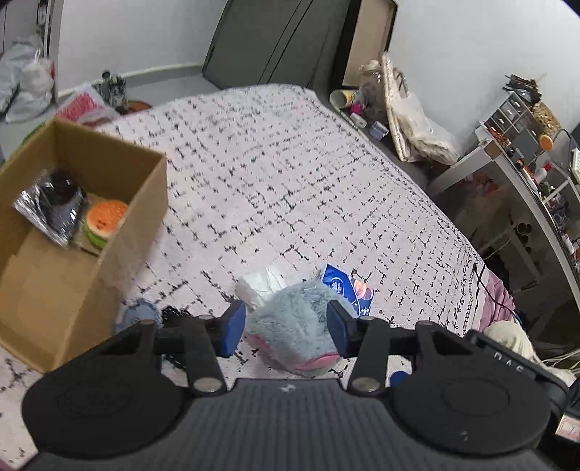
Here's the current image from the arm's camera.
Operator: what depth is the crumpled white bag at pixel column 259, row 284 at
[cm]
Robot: 25.6
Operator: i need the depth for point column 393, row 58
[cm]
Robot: 82.5
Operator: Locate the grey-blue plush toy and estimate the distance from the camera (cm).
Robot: column 294, row 326, 21.1 centimetres
